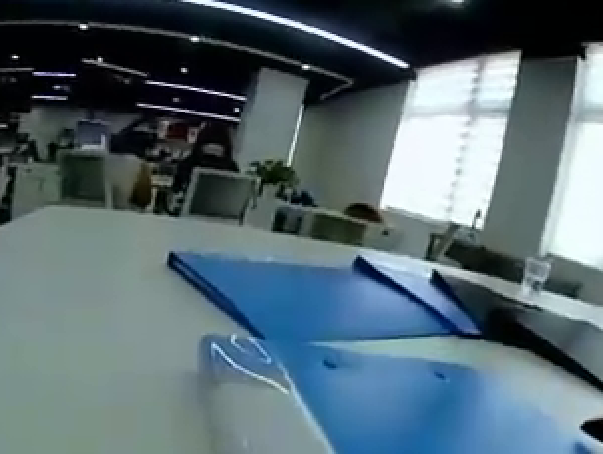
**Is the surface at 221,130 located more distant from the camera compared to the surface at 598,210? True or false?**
True.

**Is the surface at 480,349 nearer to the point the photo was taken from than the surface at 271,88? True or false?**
True.

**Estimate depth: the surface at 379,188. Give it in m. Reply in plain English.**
About 5.92 meters.

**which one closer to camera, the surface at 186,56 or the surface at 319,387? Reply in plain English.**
That's the surface at 319,387.

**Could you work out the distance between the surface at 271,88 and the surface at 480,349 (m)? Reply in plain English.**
Around 7.22 meters, point to point.

